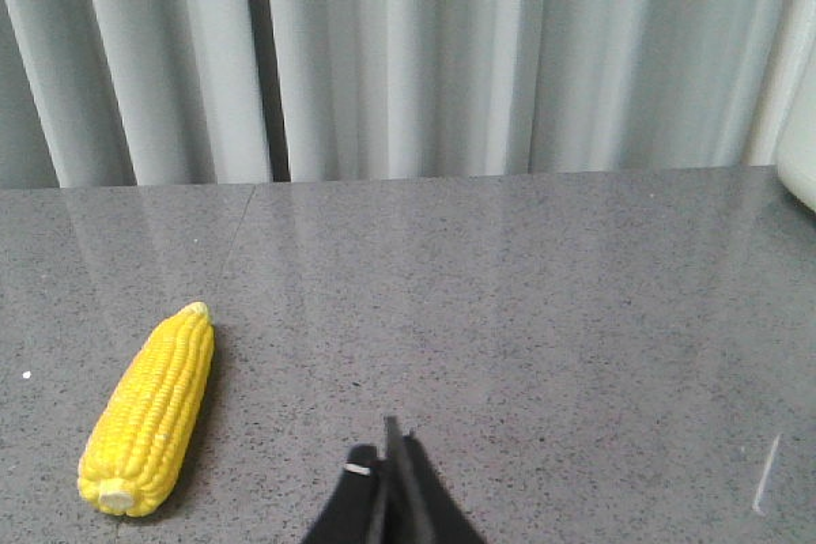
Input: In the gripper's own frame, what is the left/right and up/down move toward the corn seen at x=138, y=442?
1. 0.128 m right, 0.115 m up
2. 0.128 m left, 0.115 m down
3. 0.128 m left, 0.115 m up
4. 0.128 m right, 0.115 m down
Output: 2. 0.128 m left, 0.115 m down
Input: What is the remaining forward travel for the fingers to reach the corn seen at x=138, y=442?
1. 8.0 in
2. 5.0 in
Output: 1. 8.0 in
